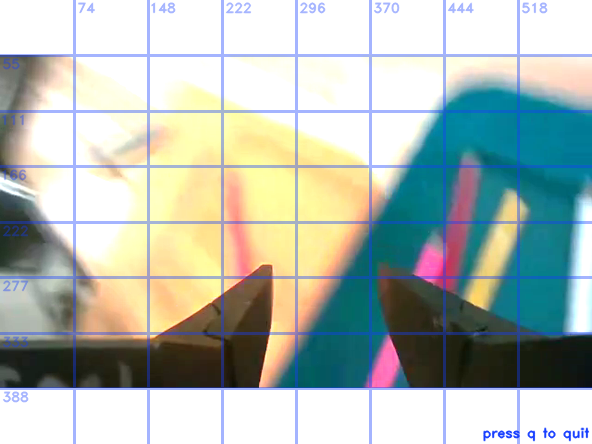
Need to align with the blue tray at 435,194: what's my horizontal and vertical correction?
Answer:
3.3 inches right, 0.1 inches up.
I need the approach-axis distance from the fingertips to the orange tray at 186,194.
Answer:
8.4 inches.
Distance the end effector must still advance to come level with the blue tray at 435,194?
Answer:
4.0 inches.
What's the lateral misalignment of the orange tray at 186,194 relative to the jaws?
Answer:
5.1 inches left.
